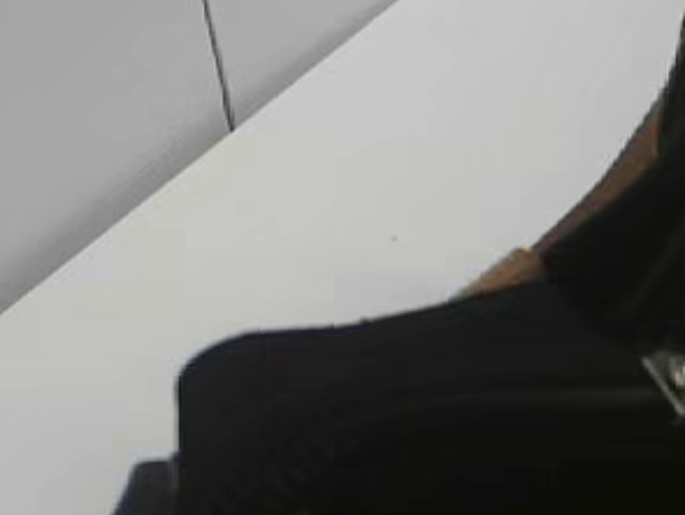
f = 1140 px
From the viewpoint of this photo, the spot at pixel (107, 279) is 48.3 centimetres away.
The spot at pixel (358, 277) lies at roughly 46.1 centimetres from the camera.
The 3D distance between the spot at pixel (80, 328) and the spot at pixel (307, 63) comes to 22.9 centimetres.
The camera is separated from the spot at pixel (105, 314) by 46.3 centimetres.
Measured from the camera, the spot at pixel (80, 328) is 45.9 centimetres away.
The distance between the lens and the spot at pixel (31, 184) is 49.0 centimetres.
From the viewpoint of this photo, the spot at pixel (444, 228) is 48.0 centimetres away.
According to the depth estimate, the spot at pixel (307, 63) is 62.1 centimetres from the camera.
